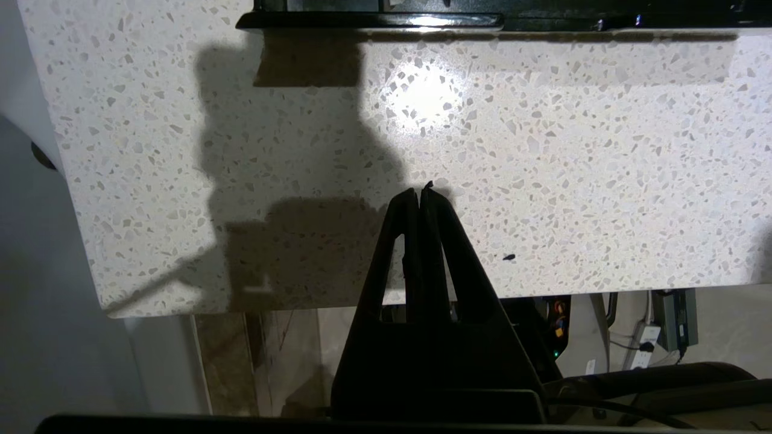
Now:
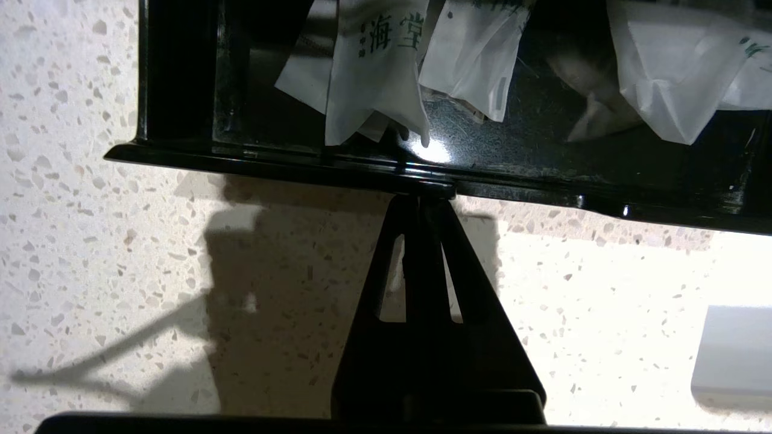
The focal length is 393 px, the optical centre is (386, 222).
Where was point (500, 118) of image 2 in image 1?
out of view
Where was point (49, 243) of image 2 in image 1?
out of view
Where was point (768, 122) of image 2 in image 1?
out of view
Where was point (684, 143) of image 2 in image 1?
out of view
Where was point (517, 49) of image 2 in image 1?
out of view
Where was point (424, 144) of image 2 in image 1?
out of view
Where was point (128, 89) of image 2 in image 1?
out of view
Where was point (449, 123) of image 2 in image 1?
out of view
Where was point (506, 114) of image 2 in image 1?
out of view
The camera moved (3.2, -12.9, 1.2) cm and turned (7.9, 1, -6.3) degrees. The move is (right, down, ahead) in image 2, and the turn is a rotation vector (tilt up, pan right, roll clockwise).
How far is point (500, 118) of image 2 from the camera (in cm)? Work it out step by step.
Same point in image 1: out of view, so can't triangulate
Depth by eye ≈ 15.0 cm
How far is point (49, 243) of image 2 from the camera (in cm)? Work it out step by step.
Same point in image 1: out of view, so can't triangulate
Depth by eye ≈ 15.0 cm
